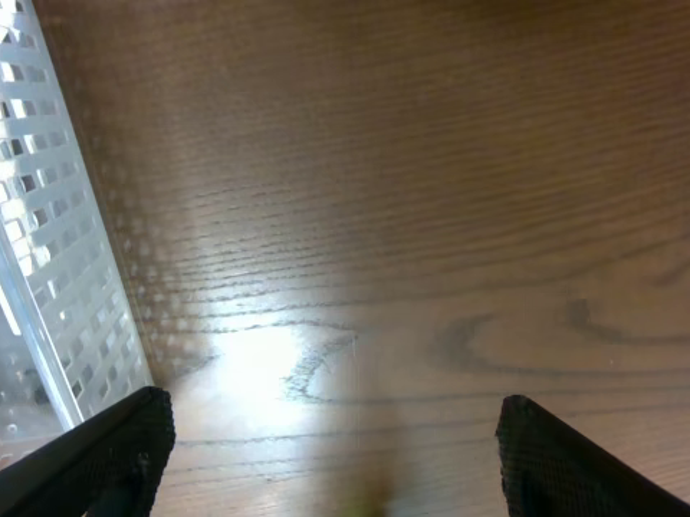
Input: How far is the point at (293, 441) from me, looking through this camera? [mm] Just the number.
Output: 292
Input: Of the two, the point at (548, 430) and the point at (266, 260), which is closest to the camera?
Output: point at (548, 430)
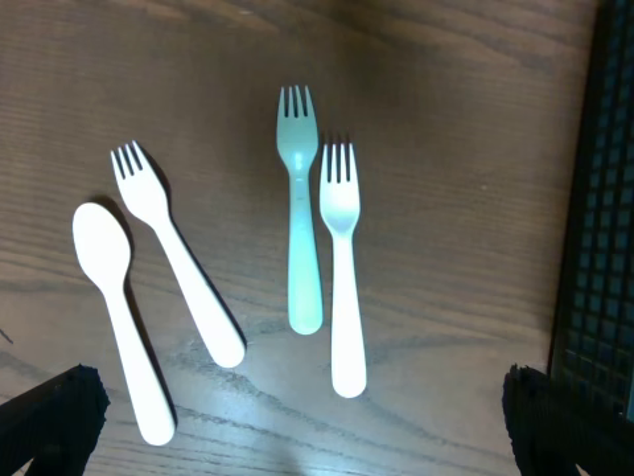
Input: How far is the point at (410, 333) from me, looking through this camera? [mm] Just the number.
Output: 284
